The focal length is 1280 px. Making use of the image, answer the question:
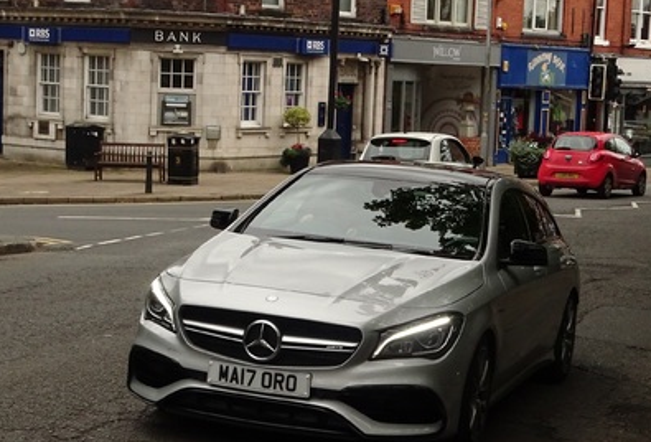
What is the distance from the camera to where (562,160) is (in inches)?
1186

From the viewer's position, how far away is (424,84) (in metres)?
42.8

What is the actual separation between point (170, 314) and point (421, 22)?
112 feet

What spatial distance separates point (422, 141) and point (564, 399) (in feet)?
50.2

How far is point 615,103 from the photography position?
49770 mm

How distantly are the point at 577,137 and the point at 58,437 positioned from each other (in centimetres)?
2479

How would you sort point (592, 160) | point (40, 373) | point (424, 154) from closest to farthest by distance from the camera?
point (40, 373), point (424, 154), point (592, 160)

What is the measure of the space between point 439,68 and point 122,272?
30.0 metres

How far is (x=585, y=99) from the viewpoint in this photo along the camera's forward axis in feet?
160

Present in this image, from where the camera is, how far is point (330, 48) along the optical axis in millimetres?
34718

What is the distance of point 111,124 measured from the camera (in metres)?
34.1

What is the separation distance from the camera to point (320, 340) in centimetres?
676

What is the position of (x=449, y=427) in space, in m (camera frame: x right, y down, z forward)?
(0.67, 1.12, 6.97)

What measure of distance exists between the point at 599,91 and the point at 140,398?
121 ft

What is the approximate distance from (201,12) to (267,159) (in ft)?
15.3

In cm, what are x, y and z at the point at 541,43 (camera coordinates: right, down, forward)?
(772, -634, 4538)

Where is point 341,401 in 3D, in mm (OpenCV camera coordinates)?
(87, 941, 6712)

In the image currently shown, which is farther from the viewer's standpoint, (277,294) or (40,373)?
(40,373)

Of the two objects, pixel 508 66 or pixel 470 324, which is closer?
pixel 470 324

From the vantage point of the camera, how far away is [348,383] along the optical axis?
22.0 feet

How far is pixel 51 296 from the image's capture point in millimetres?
12263

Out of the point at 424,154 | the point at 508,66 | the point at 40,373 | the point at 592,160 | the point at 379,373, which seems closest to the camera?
the point at 379,373

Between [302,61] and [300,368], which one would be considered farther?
[302,61]
